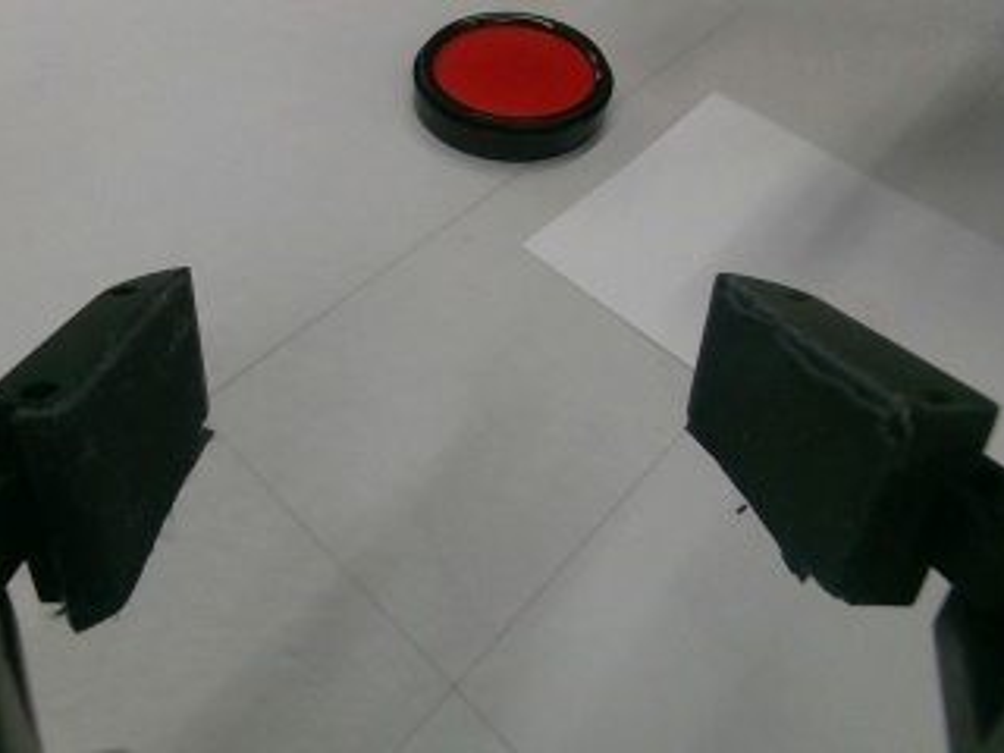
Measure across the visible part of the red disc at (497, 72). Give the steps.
True span ≈ 5.6 cm
Endpoints: (434, 72), (594, 72)
Apparent span = 594 − 434 = 160 px
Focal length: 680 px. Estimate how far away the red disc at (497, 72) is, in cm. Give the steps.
Distance from the camera = focal length × true span / apparent span = 680 × 5.6 / 160 = 23.8 cm
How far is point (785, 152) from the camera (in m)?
0.231
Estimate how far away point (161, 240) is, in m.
0.207
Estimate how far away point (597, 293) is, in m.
0.197
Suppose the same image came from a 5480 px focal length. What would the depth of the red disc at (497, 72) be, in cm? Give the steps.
Distance from the camera = focal length × true span / apparent span = 5480 × 5.6 / 160 = 191.8 cm
